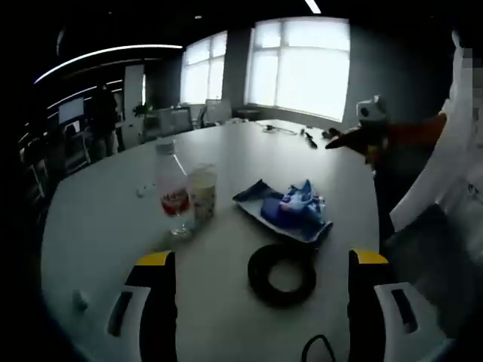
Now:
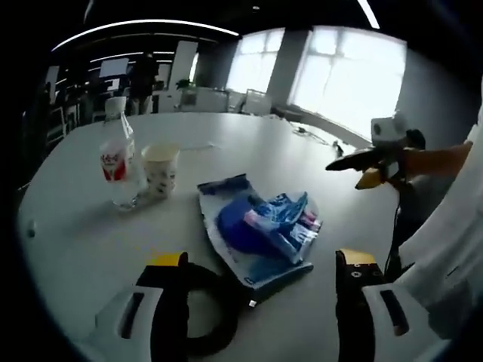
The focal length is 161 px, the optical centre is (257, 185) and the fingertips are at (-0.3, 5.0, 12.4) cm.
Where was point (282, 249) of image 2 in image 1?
[312, 218]
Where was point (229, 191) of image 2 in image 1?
[255, 195]
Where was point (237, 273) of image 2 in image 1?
[297, 238]
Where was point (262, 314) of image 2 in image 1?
[322, 258]
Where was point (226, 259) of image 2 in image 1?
[286, 234]
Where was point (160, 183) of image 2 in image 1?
[211, 204]
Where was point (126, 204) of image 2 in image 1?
[184, 230]
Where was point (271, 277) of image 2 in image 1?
[316, 233]
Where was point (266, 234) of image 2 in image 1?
[299, 213]
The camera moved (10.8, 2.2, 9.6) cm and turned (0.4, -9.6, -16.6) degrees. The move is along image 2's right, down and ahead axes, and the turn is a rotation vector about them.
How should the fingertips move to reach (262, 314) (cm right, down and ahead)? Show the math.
Same point in image 1: (322, 258)
Lens distortion: too large to triangulate
Depth ≈ 13.7 cm
Right of the camera ≈ 0.5 cm
Down from the camera ≈ 14.5 cm
Offset = (right, down, depth) - fingertips = (0.5, 14.5, 13.7) - (-0.3, 5.0, 12.4) = (0.8, 9.5, 1.3) cm
Between the fingers? no
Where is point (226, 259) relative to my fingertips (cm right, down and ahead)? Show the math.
Same point in image 1: (286, 234)
Lens distortion: too large to triangulate
Depth ≈ 17.1 cm
Right of the camera ≈ -3.7 cm
Down from the camera ≈ 8.5 cm
Offset = (right, down, depth) - fingertips = (-3.7, 8.5, 17.1) - (-0.3, 5.0, 12.4) = (-3.4, 3.5, 4.7) cm
Between the fingers? no
